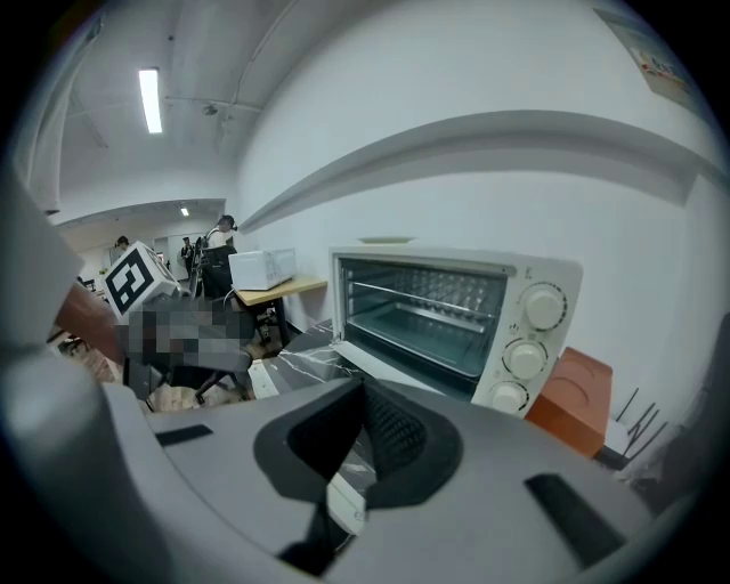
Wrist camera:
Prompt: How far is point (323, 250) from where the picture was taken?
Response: 126.5 cm

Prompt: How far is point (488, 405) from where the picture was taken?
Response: 18.5 cm

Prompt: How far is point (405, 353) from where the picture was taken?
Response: 30.0 cm

